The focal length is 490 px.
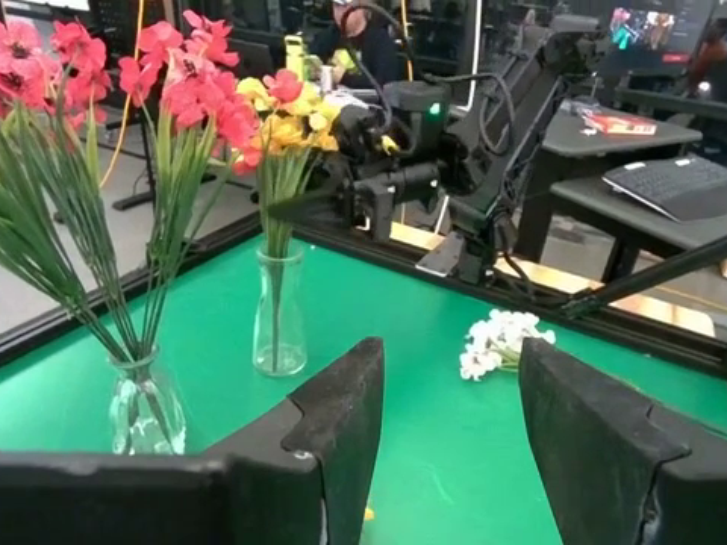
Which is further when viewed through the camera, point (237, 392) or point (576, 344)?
point (576, 344)

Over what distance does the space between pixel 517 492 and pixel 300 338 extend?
10.51 inches

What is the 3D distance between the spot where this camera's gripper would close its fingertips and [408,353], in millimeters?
492

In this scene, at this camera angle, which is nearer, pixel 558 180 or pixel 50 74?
pixel 50 74

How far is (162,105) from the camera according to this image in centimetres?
33.8

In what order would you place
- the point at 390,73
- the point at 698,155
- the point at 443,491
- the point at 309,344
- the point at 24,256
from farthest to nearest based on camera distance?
1. the point at 390,73
2. the point at 698,155
3. the point at 309,344
4. the point at 443,491
5. the point at 24,256

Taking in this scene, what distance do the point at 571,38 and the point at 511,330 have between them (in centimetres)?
35.7

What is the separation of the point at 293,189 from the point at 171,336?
0.249 meters

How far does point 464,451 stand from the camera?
1.535 feet

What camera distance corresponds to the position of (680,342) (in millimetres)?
635

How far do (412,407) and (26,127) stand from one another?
401 millimetres

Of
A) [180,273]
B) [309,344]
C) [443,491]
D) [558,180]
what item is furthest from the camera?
[558,180]

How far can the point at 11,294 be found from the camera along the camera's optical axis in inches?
86.11

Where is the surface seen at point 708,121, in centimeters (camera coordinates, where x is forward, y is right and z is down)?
(298.8, 219.9, -96.3)

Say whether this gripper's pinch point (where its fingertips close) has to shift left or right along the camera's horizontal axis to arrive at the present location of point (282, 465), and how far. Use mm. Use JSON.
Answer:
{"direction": "left", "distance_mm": 26}

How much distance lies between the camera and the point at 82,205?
353 millimetres

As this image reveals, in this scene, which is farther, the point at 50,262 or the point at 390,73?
the point at 390,73

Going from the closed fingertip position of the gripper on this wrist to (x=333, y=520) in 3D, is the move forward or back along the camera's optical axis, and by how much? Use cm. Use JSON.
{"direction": "back", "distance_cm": 3.8}

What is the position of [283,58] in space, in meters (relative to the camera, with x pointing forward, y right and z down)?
(2.426, -0.384, -1.045)

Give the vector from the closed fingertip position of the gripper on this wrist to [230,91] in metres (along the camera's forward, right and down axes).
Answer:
(0.212, -0.101, -0.136)

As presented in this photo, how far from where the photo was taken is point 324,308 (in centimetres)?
66.4

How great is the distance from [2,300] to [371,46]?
84.15 inches

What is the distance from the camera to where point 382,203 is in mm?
453

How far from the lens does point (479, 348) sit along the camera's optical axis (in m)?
0.567

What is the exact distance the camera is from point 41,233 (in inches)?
12.16

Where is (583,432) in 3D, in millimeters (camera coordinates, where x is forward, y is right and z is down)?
(69, 32, 23)
